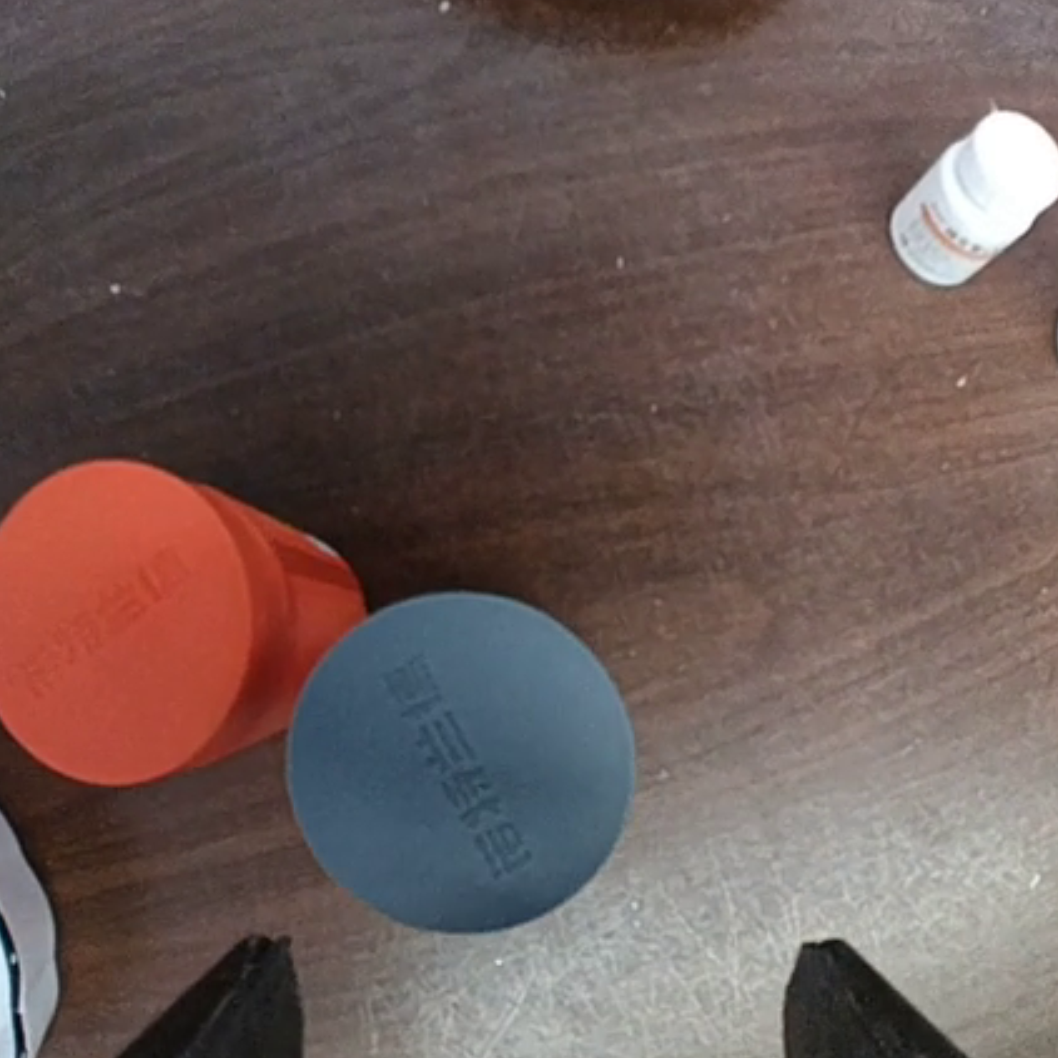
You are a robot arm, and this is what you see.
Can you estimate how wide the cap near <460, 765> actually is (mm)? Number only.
50
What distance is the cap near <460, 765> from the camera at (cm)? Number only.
11.8
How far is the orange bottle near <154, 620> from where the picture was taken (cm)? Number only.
12.0
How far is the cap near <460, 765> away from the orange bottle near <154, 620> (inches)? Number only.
2.0
